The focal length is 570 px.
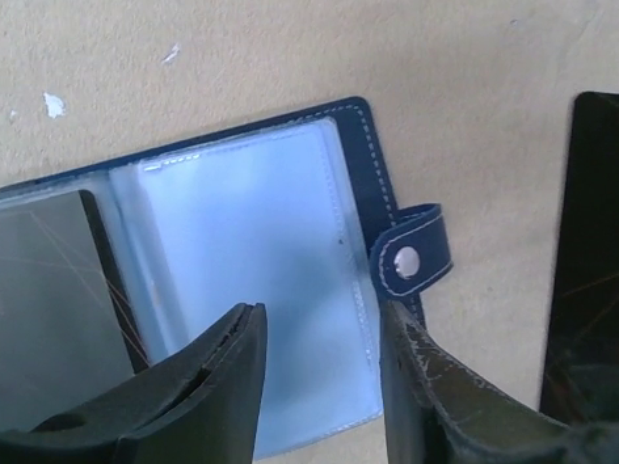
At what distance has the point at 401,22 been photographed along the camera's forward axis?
0.605 feet

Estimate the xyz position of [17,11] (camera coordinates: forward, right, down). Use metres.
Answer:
(0.162, -0.082, -0.062)

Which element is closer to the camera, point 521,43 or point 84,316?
point 84,316

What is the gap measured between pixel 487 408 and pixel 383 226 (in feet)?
0.352

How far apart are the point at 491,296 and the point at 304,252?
0.076 m

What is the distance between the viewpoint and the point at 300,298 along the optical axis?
175mm

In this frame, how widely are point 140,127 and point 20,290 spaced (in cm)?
5.7

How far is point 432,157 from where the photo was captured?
7.55 inches

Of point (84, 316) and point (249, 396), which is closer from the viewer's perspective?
point (249, 396)

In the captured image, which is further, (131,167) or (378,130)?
(378,130)

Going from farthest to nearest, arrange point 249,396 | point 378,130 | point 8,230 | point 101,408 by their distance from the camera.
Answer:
point 378,130, point 8,230, point 249,396, point 101,408

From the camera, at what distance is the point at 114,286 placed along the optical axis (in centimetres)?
16.6

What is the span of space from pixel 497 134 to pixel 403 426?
5.29 inches

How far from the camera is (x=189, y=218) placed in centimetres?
16.7

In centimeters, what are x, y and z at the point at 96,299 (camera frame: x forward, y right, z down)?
(16.5, -6.0, 1.9)

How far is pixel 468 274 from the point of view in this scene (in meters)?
0.200

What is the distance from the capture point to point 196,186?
0.165 metres

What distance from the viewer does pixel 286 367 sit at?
176 millimetres

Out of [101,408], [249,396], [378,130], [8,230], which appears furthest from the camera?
[378,130]

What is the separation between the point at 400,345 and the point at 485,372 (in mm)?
114

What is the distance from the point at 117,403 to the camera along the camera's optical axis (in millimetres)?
82

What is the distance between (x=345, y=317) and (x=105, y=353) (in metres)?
0.071

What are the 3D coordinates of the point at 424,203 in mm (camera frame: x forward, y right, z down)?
(193, 40, -10)
